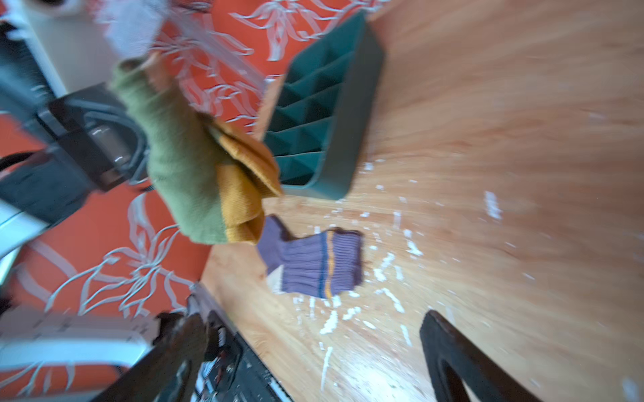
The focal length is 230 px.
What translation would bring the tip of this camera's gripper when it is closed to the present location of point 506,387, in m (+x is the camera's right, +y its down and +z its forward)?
(0.051, -0.004, -0.036)

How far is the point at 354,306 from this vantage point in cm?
30.4

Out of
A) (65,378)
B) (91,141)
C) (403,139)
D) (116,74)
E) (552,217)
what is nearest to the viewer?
(116,74)

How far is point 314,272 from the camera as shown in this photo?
1.190 ft

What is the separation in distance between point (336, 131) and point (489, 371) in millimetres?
306

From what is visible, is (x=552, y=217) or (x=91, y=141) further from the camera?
(x=552, y=217)

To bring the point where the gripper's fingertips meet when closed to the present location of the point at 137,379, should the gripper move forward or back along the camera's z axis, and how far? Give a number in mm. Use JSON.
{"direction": "back", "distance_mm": 33}

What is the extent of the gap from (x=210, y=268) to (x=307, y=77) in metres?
0.59

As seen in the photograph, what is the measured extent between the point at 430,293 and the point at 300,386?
0.23 meters

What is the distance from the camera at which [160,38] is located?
690 mm

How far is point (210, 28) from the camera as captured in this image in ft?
2.44

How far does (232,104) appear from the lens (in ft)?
2.75

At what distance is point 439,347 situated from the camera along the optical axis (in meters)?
0.08

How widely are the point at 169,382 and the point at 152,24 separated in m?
0.86

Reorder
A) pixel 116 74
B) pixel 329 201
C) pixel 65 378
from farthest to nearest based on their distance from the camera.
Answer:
pixel 65 378 > pixel 329 201 > pixel 116 74

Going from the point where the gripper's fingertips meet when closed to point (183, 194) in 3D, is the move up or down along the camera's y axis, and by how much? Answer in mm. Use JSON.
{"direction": "up", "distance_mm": 51}

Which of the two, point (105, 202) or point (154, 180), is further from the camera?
point (105, 202)

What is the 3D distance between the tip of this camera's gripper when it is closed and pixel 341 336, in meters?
0.25

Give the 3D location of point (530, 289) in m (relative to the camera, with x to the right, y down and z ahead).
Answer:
(0.183, 0.075, 0.191)

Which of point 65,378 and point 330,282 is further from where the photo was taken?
point 65,378

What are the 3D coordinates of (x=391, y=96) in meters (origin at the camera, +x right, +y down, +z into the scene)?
(0.130, -0.156, 0.382)

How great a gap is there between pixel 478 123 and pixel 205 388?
2.207 ft

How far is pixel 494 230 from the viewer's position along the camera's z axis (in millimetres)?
221

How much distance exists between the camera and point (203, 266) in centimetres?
77.9

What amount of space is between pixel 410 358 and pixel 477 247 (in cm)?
12.9

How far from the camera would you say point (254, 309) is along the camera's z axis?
46.6cm

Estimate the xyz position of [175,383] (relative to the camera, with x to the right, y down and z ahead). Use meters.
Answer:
(-0.049, 0.063, 0.080)
